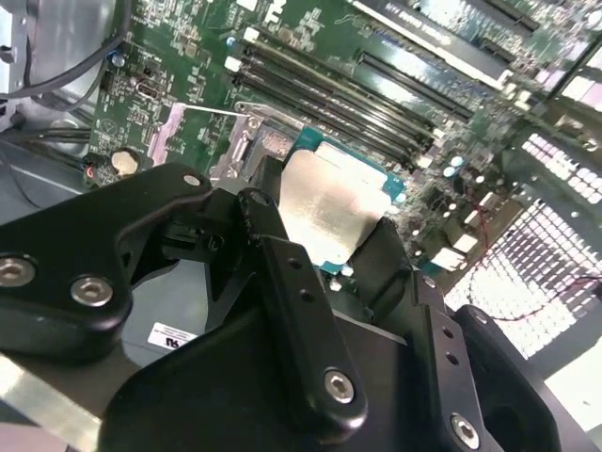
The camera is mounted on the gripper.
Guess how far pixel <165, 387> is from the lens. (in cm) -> 5.7 cm
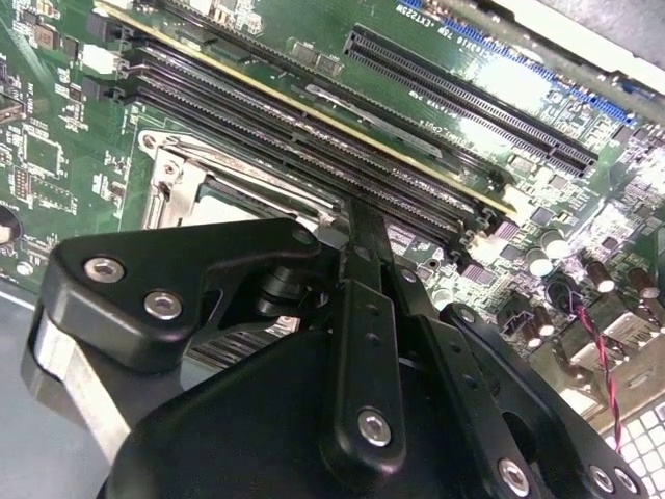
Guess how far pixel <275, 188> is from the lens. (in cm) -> 16.7 cm
